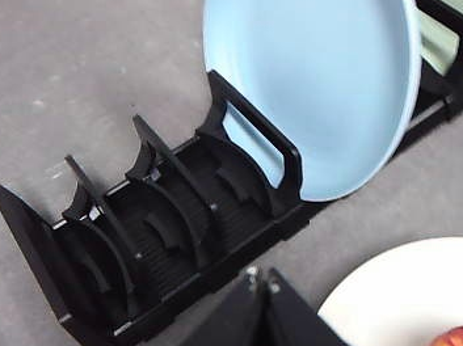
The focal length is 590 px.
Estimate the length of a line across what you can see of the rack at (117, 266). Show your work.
Physical size: about 17.5 cm
Edge pixels: (40, 285), (285, 137)
Size in pixels = sqrt((285 - 40)^2 + (285 - 137)^2) = 286 px
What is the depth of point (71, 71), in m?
0.566
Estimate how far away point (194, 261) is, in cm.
40.4
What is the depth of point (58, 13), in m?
0.620
